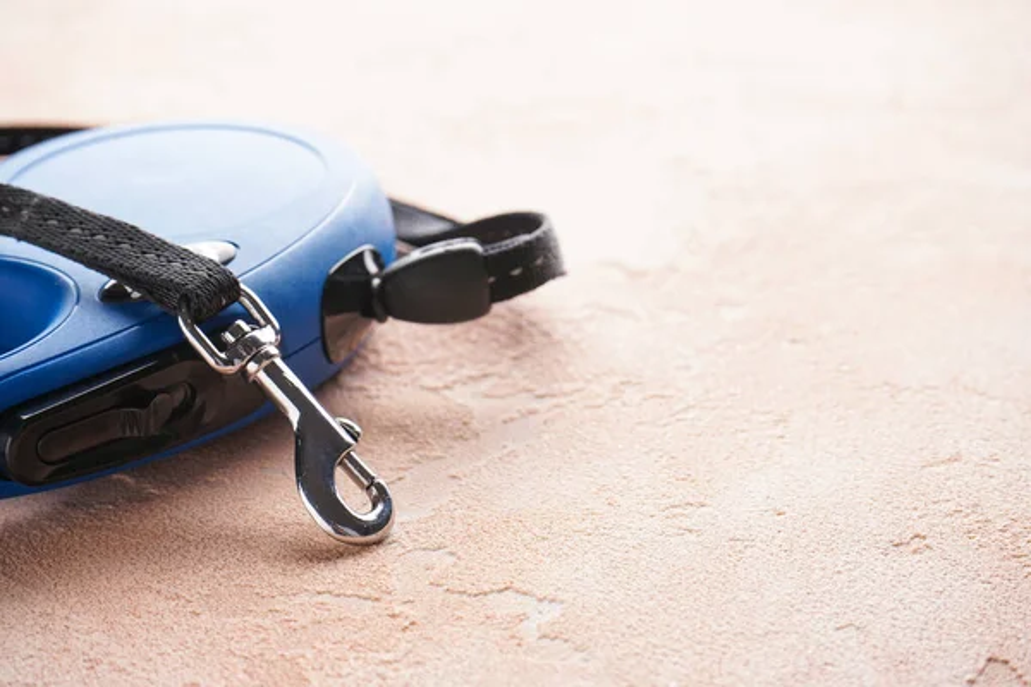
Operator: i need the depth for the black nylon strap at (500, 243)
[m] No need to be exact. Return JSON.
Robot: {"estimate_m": 0.42}
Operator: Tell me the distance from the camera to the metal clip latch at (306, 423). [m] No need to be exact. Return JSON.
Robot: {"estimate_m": 0.36}
